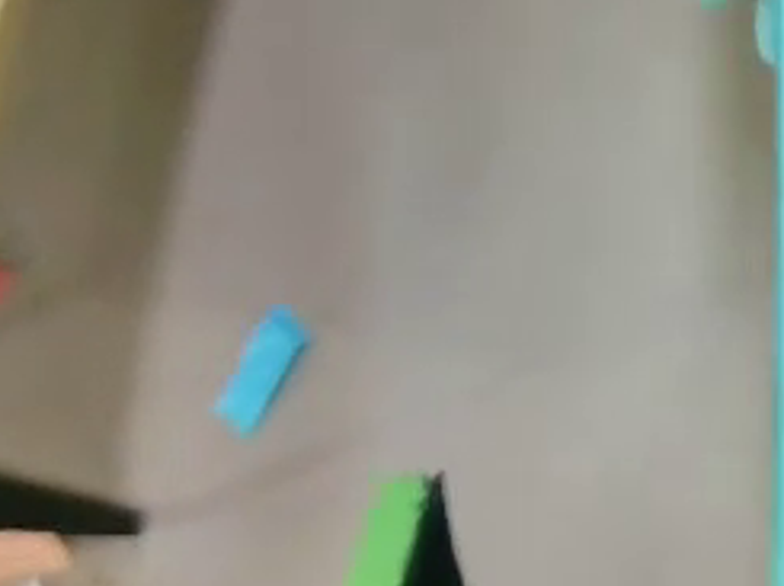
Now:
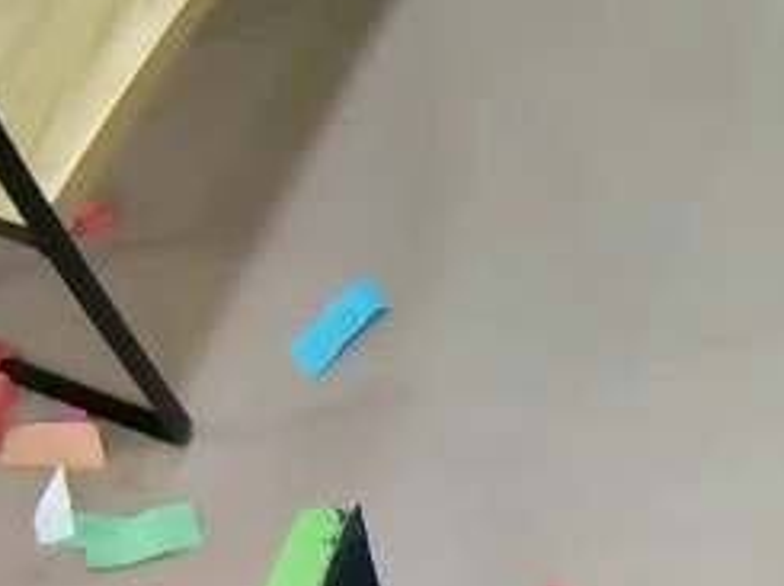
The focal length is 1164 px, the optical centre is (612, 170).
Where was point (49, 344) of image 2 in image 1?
out of view
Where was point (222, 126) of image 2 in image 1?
[87, 137]
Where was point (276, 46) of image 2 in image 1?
[124, 18]
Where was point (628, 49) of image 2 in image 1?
out of view
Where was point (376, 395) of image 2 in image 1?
[317, 445]
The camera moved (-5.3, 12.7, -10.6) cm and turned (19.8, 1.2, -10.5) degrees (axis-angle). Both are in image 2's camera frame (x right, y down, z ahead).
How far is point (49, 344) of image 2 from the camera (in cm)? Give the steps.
Same point in image 1: out of view, so can't triangulate
Depth ~ 48.6 cm
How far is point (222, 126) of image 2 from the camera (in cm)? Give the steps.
Same point in image 1: (87, 137)
Lens distortion: too large to triangulate
Depth ~ 56.2 cm
